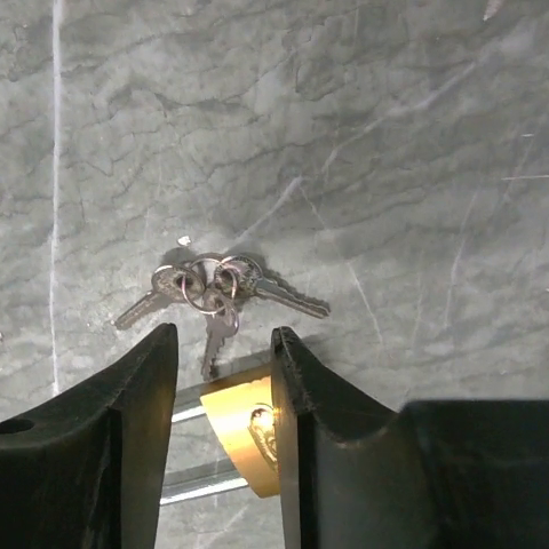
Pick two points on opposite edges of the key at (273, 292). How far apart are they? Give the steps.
Real size ≈ 4.3 cm
Edge pixels: (219, 265), (323, 317)
Size in pixels = √((323 - 219)² + (317 - 265)²) = 116 px
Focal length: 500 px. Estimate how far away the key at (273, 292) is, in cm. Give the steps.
Distance = focal length · real size / size in pixels = 500 · 4.3 / 116 = 18.5 cm
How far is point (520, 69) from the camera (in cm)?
14.2
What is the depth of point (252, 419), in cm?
18.9
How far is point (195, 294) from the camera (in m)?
0.187
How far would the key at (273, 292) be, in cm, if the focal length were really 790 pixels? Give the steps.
Distance = focal length · real size / size in pixels = 790 · 4.3 / 116 = 29.3 cm
